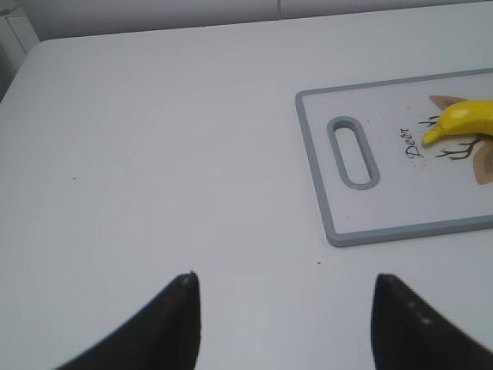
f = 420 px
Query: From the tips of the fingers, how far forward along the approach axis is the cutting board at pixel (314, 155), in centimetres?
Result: About 35.1 cm along the axis.
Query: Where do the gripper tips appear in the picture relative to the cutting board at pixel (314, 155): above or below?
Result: In the picture, the gripper tips are below the cutting board at pixel (314, 155).
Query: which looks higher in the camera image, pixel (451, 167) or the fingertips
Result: Pixel (451, 167) is higher in the camera image.
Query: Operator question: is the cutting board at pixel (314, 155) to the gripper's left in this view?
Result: no
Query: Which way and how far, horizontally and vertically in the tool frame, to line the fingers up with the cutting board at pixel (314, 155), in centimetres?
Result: It's 3.6 cm right and 5.0 cm down.
